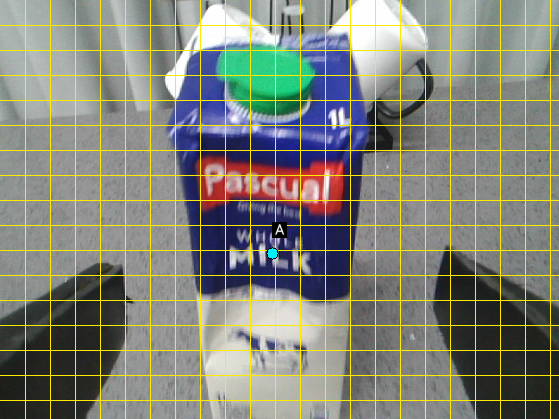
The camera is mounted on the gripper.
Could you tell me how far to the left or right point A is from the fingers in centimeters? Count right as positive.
-0.2
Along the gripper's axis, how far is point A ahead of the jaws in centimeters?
6.0
